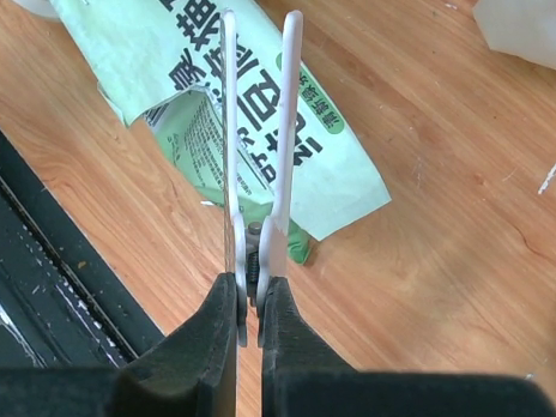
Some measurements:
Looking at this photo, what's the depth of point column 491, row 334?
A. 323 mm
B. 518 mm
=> A
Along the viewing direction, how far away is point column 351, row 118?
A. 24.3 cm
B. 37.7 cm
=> B
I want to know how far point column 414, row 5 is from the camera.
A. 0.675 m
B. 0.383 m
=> B
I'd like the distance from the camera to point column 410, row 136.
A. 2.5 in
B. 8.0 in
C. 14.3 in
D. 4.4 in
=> C
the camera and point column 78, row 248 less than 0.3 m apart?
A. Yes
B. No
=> B
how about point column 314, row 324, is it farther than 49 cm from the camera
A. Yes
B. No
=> B
